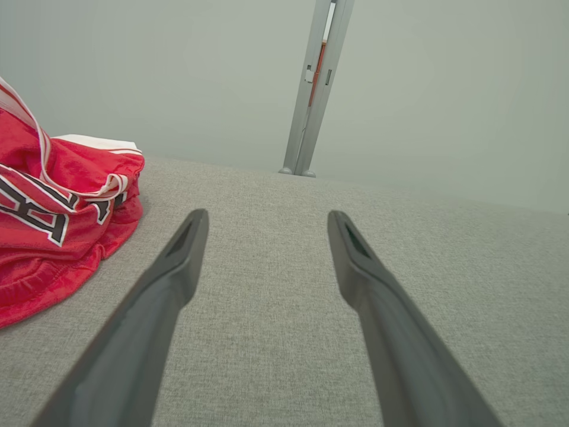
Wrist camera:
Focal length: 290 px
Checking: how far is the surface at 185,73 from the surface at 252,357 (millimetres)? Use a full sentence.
In the real scene, the surface at 185,73 and the surface at 252,357 are separated by 629 millimetres, point to point.
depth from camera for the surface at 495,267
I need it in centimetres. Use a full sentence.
The distance from the camera to the surface at 495,267 is 33.8 centimetres.
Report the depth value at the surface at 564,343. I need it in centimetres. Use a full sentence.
The camera sees the surface at 564,343 at a depth of 26.7 centimetres.
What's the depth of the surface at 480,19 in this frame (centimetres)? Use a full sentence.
Seen from the camera, the surface at 480,19 lies at a depth of 64.9 centimetres.
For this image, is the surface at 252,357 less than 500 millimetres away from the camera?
Yes.
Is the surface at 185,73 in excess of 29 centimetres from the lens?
Yes.
